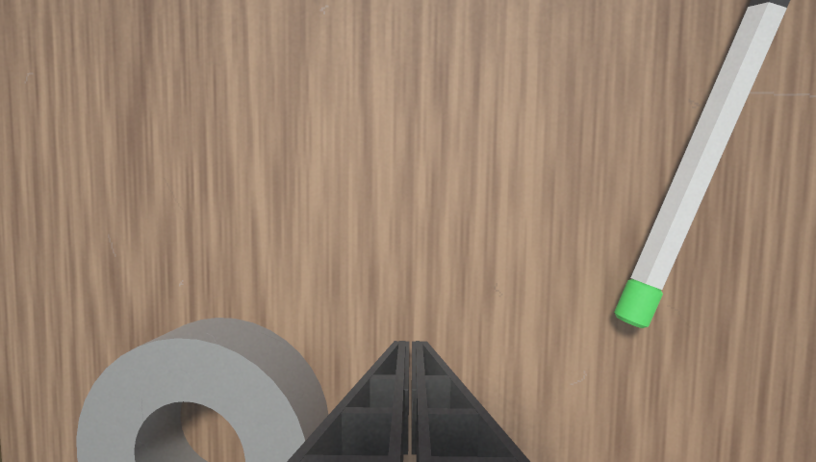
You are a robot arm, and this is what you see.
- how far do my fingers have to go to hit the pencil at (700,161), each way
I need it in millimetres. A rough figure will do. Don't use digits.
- right by seventy-three millimetres, then up by fifty-seven millimetres, then back by three millimetres
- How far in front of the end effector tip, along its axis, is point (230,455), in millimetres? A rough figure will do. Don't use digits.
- eleven millimetres
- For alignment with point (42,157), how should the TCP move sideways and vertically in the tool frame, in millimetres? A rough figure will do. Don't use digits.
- left by one hundred seventeen millimetres, then up by fifty-nine millimetres
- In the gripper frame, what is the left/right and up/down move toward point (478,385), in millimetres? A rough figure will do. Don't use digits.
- right by twenty millimetres, then down by nine millimetres
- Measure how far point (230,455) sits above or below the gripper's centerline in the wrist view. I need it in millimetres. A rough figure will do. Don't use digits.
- down by thirty-six millimetres
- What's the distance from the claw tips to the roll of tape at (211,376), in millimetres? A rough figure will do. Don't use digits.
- fifty-three millimetres
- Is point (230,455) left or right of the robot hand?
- left
